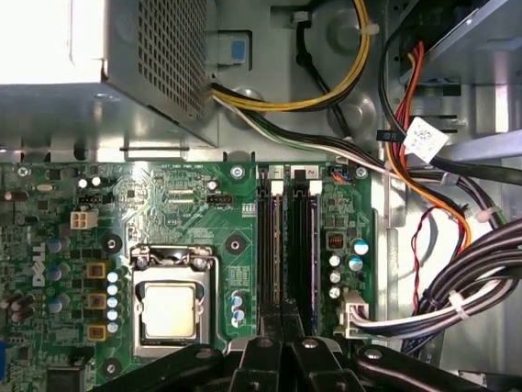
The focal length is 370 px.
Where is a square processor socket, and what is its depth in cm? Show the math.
Location: (169, 314)
Edges: (169, 283), (169, 339)
Span in pixels = 339 − 283 = 56 px
Actual span ≈ 3.3 cm
Distance from the camera = focal length × actual span / span in pixels = 370 × 3.3 / 56 = 21.8 cm
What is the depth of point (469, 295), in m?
0.148
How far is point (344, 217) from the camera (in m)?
0.212
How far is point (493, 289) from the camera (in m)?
0.143
